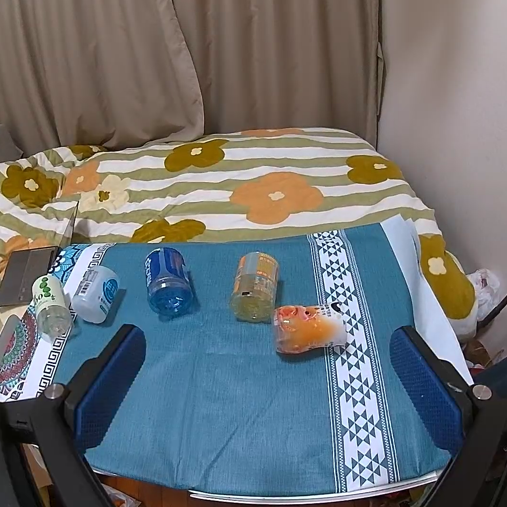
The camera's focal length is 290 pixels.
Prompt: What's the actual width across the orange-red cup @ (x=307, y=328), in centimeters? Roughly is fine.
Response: around 5 centimetres

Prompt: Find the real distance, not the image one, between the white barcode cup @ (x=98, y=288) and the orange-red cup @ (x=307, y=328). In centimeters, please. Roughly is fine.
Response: around 30 centimetres

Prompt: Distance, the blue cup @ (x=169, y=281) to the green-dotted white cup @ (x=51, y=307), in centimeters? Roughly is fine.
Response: around 20 centimetres

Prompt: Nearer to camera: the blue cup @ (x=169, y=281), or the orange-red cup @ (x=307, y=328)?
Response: the orange-red cup

